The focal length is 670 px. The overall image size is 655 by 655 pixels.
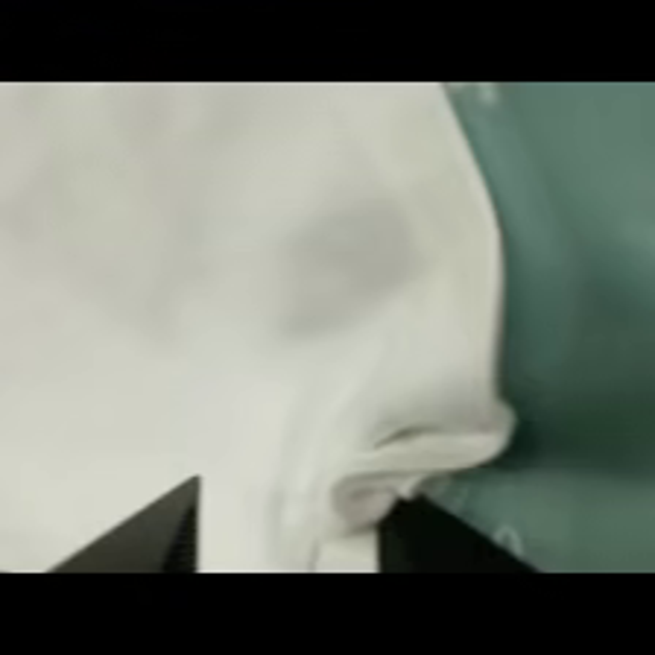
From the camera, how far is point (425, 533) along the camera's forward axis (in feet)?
0.507

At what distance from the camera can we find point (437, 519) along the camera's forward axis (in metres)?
0.160

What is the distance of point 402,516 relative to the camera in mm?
167

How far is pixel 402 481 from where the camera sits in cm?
17.0

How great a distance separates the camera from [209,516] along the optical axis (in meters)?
0.232

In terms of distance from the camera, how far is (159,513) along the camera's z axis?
0.163 metres

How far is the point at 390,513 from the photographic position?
0.572ft
